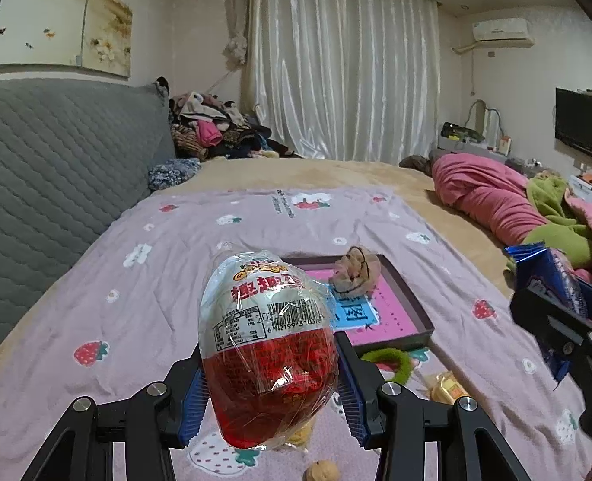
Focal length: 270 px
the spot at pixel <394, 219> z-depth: 78.1 centimetres
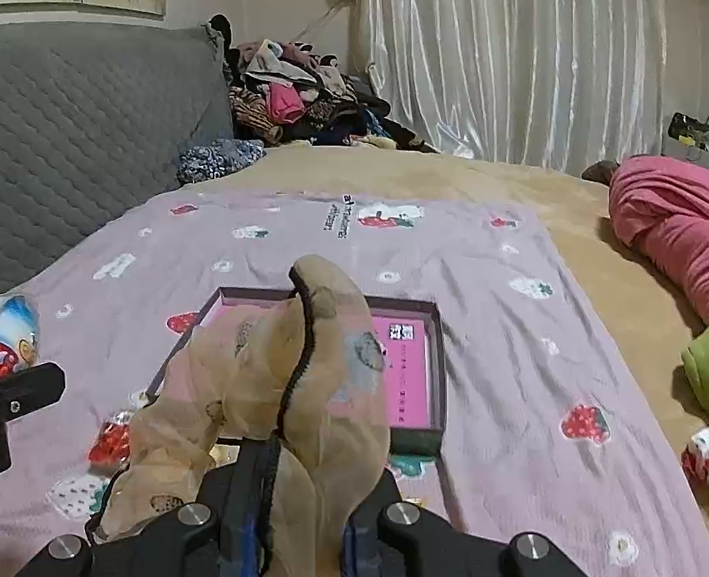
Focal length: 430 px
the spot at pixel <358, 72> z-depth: 247.9 centimetres
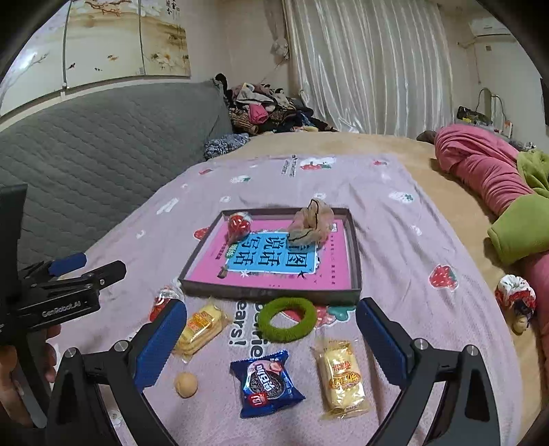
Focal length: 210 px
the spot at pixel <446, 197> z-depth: 49.9 centimetres
